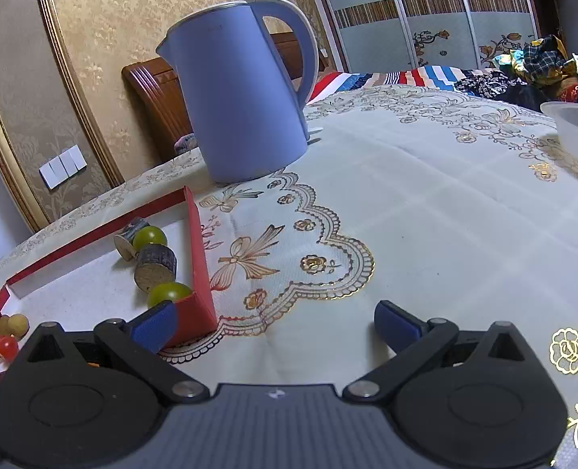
Prompt: Tell me the distance from the viewpoint to point (169, 309).
1) 182 mm 2) 76 mm 3) 282 mm 4) 117 mm
Response: 4

Prompt: Tell me the distance from the viewpoint to point (123, 334).
1) 75 mm 2) 112 mm
Response: 1

Prompt: Tell me the distance from the viewpoint to point (351, 84).
1) 1648 mm 2) 2888 mm
Response: 1

Prompt: Tell me the distance from the viewpoint to point (376, 36).
1) 1576 mm 2) 2740 mm 3) 906 mm
Response: 2

Prompt: Tell me the distance from the viewpoint to point (505, 296).
1) 216 mm 2) 83 mm 3) 134 mm 4) 52 mm
Response: 3

